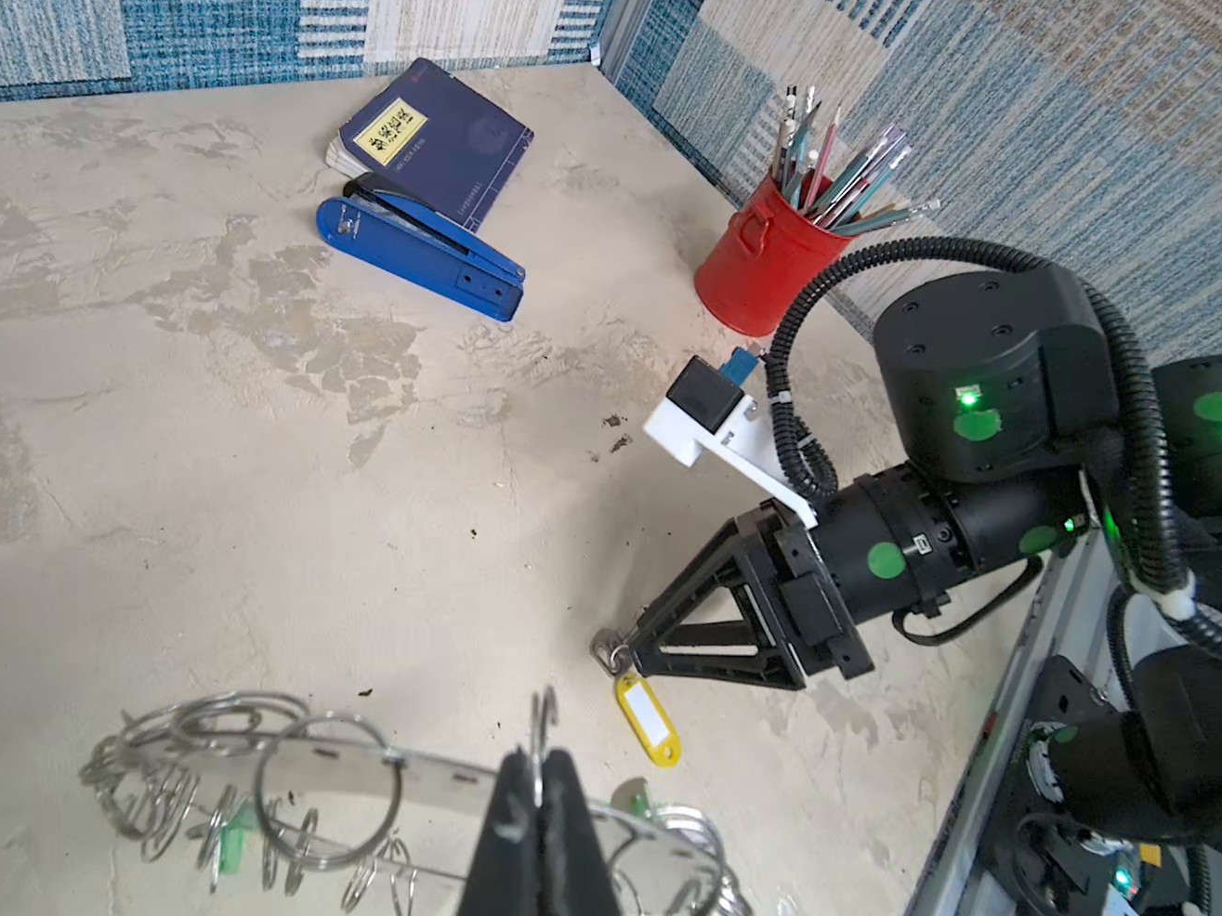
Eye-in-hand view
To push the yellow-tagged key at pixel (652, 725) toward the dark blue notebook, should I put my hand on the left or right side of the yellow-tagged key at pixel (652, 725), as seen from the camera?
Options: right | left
right

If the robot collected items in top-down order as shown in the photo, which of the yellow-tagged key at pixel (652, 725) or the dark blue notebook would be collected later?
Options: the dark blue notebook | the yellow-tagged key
the yellow-tagged key

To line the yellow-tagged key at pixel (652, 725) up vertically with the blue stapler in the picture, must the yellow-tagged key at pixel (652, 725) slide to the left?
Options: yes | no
yes

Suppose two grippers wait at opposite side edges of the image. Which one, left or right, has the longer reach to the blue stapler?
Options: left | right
right

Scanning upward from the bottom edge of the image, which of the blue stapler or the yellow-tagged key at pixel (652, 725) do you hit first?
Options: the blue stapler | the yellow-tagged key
the yellow-tagged key

